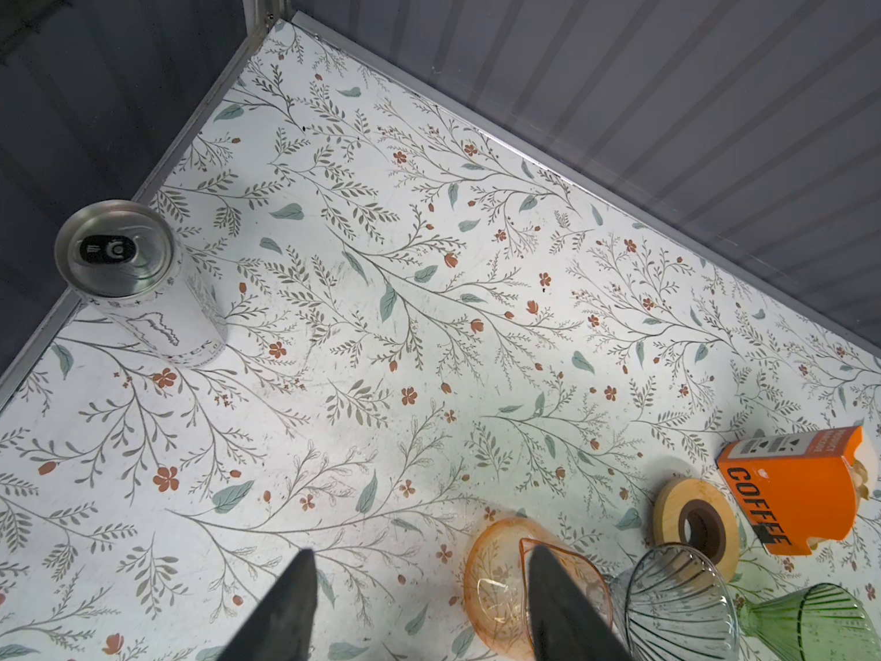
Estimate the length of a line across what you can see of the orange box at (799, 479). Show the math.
Actual size ≈ 12.0 cm
Edge pixels: (794, 433), (808, 554)
Size in pixels = √((808 - 794)² + (554 - 433)²) = 122 px
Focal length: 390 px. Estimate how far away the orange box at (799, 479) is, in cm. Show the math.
Depth = focal length · actual size / size in pixels = 390 · 12.0 / 122 = 38.4 cm
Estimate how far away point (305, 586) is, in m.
0.085
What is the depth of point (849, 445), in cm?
36.4
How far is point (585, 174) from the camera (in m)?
0.553
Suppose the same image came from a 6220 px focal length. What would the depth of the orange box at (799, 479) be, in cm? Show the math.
Depth = focal length · actual size / size in pixels = 6220 · 12.0 / 122 = 611.8 cm
